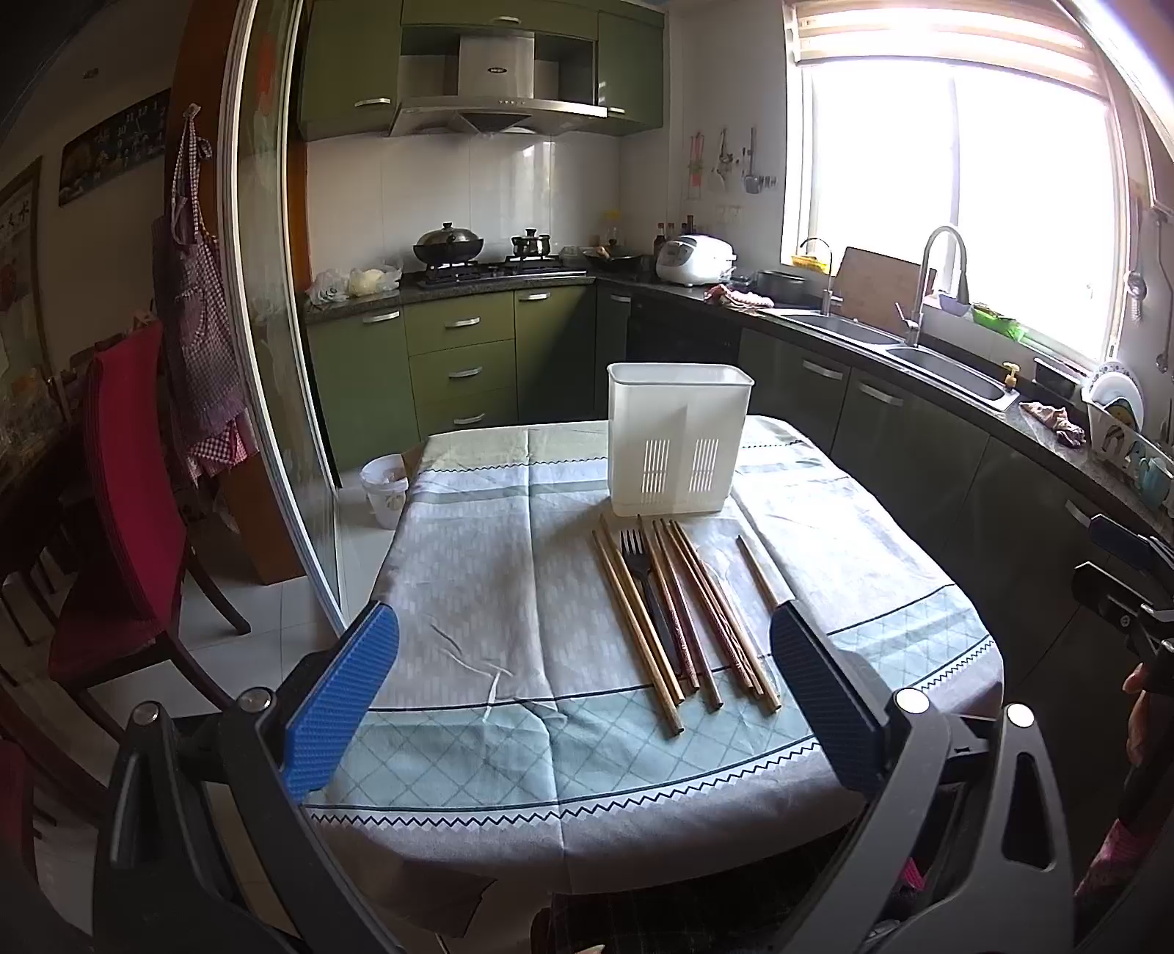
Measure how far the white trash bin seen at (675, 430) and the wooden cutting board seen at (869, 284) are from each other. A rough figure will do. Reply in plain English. Straight line: 141 centimetres.
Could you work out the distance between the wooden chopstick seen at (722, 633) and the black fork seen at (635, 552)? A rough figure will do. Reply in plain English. It's about 13 centimetres.
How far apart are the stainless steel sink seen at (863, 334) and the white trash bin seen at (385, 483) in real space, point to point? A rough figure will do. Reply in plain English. My estimate is 174 centimetres.
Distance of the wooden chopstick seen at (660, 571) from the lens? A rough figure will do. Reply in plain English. 42 centimetres from the camera.
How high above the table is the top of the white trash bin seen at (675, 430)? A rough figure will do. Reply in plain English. It reaches 16 centimetres.
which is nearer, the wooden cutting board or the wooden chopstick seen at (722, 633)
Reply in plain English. The closer one is the wooden chopstick.
